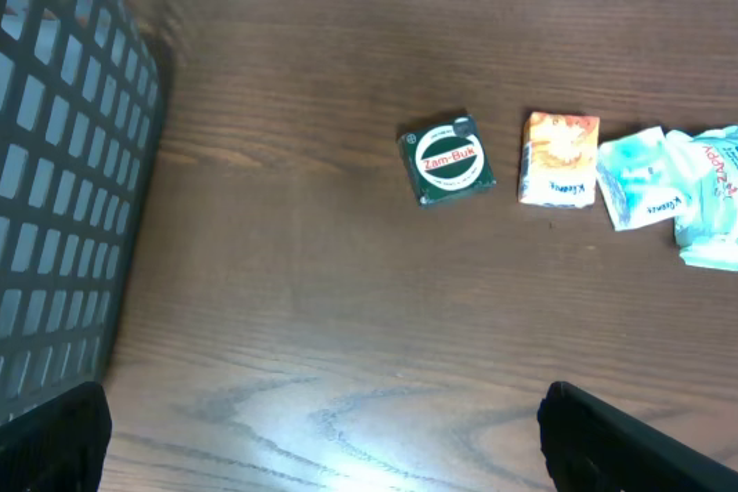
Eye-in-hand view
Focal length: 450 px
The packet located at (717, 225) lies roughly 0.40 m from the fingertips.
